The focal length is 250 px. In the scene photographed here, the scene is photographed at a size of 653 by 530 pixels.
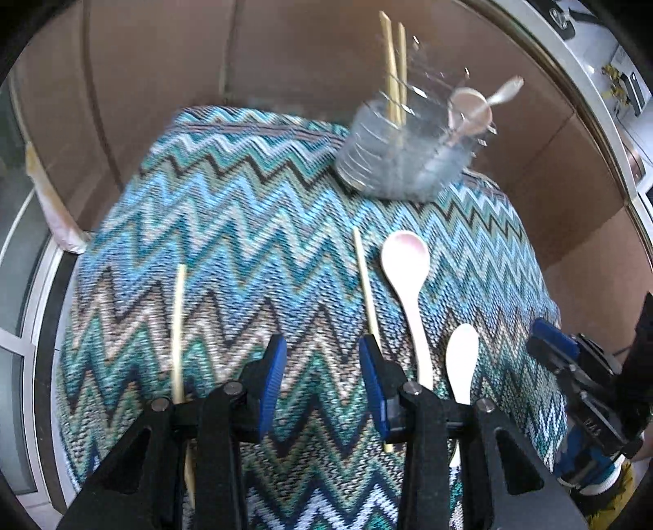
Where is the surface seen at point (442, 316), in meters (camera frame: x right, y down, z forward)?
(0.112, 0.039, 0.215)

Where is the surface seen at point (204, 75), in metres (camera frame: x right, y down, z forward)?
(-0.164, -0.276, 0.235)

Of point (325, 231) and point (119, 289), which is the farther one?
point (325, 231)

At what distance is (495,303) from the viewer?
243mm

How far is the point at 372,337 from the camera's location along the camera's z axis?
112 millimetres

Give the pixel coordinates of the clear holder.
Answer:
[402, 163]

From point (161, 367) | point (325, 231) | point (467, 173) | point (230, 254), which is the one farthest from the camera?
point (467, 173)

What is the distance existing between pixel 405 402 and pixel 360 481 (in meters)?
0.12

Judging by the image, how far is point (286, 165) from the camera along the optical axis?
248 mm

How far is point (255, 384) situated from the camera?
0.265 feet

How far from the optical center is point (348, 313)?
192 millimetres

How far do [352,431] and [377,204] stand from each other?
0.709 ft

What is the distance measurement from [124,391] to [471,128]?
0.36m

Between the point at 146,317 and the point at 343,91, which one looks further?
the point at 343,91

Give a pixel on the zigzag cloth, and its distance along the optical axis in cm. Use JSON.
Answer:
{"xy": [253, 228], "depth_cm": 20.3}

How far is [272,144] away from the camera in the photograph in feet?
0.85

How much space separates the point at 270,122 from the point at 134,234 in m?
0.22

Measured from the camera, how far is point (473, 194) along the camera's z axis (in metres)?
0.33

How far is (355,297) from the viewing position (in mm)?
200
